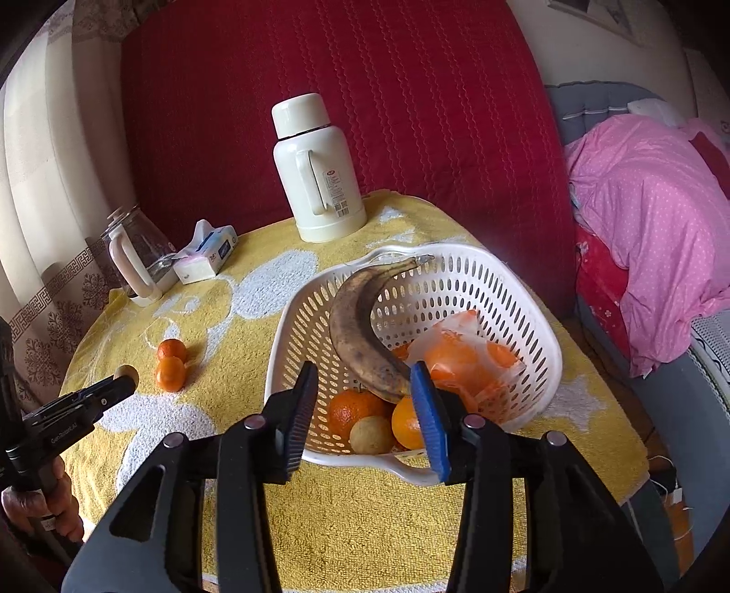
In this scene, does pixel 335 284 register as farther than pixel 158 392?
No

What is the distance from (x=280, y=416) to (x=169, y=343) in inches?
11.09

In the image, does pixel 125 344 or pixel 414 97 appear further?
pixel 414 97

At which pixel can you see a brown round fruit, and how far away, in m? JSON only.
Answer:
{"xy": [372, 434], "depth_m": 0.139}

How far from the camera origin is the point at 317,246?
1.445 ft

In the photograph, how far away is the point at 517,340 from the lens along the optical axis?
0.533ft

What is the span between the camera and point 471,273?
21.6 cm

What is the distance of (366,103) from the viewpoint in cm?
78.2

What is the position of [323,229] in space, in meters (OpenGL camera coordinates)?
(-0.062, 0.114, -0.444)

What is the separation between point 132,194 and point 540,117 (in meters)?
1.698

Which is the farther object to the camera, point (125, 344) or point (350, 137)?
point (350, 137)

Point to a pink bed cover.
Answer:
(653,219)

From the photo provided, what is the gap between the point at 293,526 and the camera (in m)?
0.135

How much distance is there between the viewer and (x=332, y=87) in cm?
75.8

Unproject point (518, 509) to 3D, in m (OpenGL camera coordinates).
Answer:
(0.093, -0.124, -0.111)

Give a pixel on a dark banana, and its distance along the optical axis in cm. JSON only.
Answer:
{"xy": [361, 333], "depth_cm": 18.7}

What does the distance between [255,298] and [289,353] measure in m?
0.207

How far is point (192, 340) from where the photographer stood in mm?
326

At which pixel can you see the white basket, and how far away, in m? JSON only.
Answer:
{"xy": [539, 338], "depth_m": 0.137}

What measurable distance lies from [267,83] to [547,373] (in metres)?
1.105

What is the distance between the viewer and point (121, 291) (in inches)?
19.16
